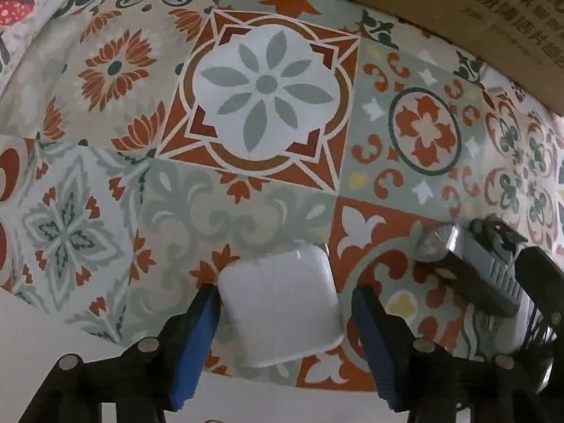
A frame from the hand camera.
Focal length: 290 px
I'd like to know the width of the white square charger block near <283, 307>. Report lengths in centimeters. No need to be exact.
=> ~4 centimeters
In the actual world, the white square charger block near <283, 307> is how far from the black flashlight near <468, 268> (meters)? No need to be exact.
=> ~0.09 meters
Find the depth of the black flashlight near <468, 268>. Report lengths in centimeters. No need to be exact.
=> ~11 centimeters
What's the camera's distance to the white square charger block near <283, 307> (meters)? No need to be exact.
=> ~0.11 meters
